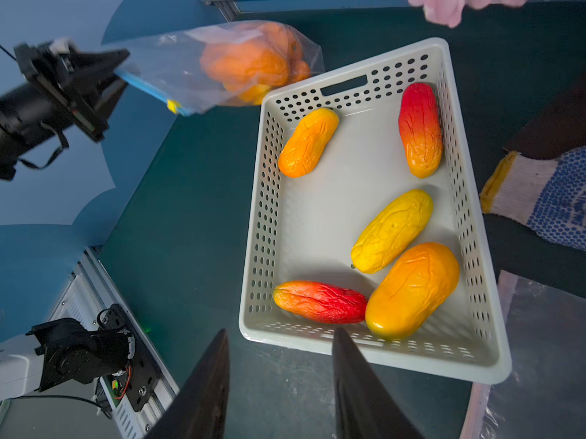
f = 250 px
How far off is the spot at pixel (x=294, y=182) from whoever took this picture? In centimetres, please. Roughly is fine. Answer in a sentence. Along the camera's viewing axis, the spot at pixel (x=294, y=182) is 42 centimetres out.
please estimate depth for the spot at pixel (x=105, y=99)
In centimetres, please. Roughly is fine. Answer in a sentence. The estimated depth of the spot at pixel (x=105, y=99) from the camera is 28 centimetres.
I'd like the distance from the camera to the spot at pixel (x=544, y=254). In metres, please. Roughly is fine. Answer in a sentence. From the lens, the spot at pixel (x=544, y=254) is about 0.28 metres away.
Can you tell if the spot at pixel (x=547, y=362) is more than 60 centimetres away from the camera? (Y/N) N.
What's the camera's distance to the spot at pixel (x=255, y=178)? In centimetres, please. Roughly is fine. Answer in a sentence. The range from the camera to the spot at pixel (x=255, y=178) is 36 centimetres.
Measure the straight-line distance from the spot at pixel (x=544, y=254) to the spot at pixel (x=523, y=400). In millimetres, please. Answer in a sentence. The direct distance between the spot at pixel (x=544, y=254) and the spot at pixel (x=523, y=400) works out to 135 millimetres.
